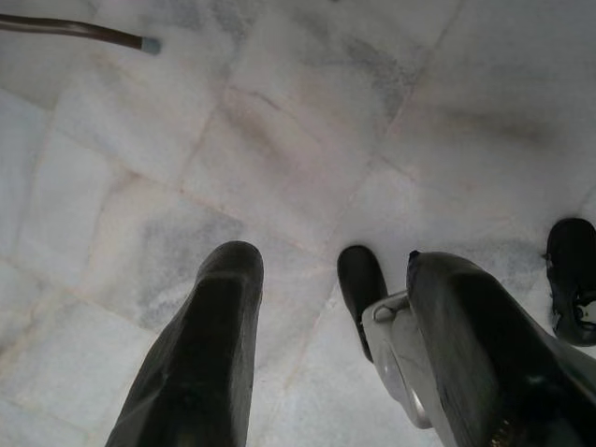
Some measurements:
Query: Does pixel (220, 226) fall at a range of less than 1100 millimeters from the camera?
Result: yep
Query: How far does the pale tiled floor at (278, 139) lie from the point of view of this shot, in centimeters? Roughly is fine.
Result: 65 centimeters
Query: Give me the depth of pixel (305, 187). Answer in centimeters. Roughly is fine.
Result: 65 centimeters
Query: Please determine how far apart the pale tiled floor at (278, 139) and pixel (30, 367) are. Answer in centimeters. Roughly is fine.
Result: 64 centimeters
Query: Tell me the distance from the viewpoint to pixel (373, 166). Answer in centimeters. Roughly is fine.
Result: 64 centimeters
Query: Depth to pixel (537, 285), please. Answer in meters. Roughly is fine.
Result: 0.61 meters
